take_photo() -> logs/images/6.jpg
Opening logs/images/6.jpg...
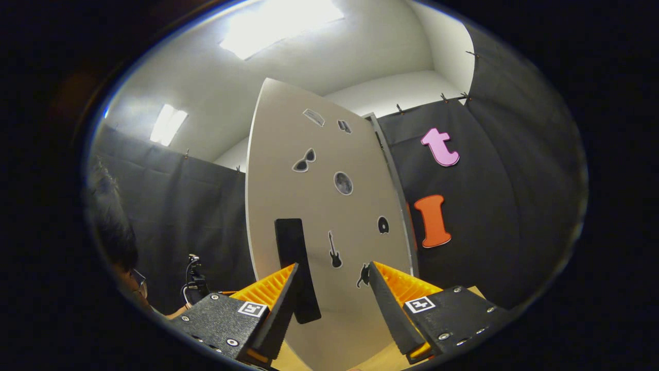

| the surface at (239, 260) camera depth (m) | 0.86 |
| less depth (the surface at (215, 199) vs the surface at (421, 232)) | surface at (421, 232) |
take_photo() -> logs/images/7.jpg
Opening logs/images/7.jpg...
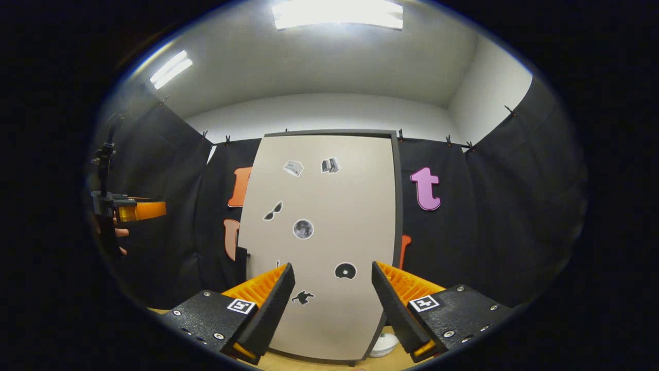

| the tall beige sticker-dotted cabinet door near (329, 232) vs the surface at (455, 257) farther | surface at (455, 257) |
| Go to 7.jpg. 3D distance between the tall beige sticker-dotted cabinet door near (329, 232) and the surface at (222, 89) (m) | 2.29 |
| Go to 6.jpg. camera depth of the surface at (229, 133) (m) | 1.96 |
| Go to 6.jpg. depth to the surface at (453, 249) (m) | 0.46 |
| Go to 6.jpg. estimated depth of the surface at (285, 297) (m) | 0.09 |
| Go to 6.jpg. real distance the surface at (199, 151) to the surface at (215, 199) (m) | 1.85 |
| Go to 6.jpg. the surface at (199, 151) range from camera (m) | 1.96 |
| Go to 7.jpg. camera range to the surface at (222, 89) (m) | 1.38 |
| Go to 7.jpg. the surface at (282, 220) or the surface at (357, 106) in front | surface at (282, 220) |
